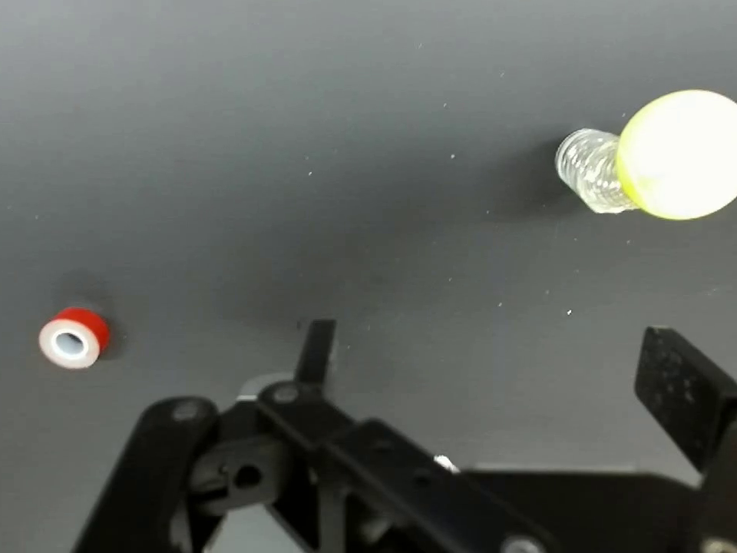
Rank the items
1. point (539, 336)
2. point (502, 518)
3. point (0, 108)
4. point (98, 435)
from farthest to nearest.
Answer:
point (98, 435), point (539, 336), point (0, 108), point (502, 518)

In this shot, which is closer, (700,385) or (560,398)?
(700,385)

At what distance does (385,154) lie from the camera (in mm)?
474

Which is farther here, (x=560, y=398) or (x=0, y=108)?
(x=560, y=398)

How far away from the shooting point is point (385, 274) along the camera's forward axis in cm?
51.8

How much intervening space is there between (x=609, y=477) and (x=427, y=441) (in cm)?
53.0

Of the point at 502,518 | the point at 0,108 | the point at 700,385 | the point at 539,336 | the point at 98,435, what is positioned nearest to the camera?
the point at 502,518

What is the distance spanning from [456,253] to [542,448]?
25.7cm

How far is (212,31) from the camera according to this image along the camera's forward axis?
0.433m

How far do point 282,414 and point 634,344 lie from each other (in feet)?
1.743

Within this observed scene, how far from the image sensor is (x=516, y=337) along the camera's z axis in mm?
549

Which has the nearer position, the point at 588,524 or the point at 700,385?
the point at 588,524

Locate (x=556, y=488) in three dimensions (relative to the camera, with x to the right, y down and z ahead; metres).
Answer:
(0.031, 0.035, 0.092)

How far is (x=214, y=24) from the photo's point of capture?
1.415 ft

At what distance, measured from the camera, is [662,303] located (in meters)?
0.538

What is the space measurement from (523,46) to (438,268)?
0.649 feet

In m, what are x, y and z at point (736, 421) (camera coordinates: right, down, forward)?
(0.069, 0.027, 0.103)

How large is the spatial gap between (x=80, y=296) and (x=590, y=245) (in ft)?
1.534

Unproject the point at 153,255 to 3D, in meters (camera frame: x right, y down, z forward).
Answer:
(-0.190, -0.019, 0.506)

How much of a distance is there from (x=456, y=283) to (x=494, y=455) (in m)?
0.216

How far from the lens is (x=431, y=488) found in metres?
0.083

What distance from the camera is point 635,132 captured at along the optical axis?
1.067 ft

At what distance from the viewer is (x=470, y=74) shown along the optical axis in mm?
449
